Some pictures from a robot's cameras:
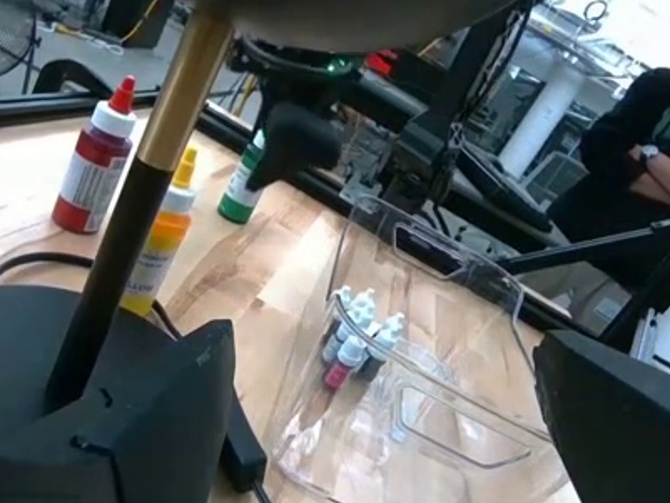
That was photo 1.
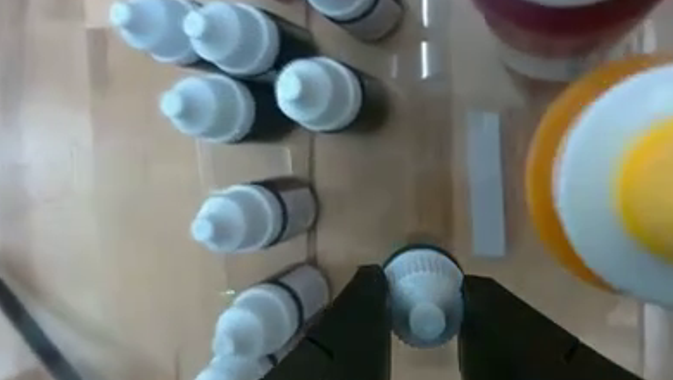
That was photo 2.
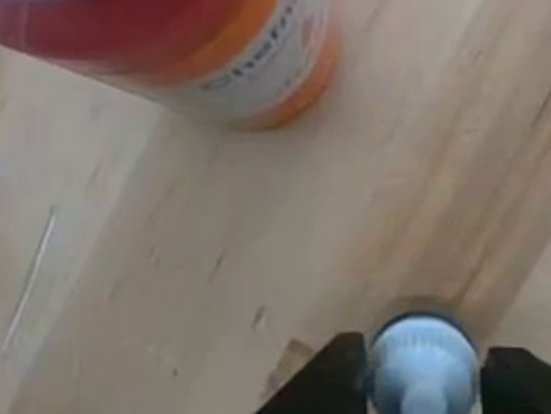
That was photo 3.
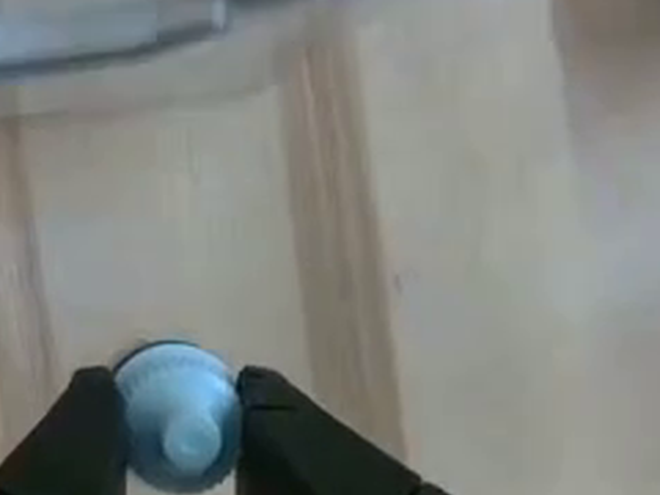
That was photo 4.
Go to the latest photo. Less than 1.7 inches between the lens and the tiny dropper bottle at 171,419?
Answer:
no
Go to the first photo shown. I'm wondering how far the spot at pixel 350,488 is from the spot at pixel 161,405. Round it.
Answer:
roughly 10 inches
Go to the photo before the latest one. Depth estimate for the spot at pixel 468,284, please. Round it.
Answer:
It's roughly 6 inches from the lens.
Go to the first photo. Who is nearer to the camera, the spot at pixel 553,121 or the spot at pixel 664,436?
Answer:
The spot at pixel 664,436 is closer.
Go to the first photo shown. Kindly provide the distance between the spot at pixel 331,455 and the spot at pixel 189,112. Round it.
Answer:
Around 9 inches, point to point.
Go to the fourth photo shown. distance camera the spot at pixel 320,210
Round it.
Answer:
The depth is 8 inches.
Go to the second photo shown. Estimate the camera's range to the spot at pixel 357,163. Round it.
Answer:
7 inches from the camera.
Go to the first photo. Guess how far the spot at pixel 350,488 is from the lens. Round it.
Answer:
It's 12 inches away.
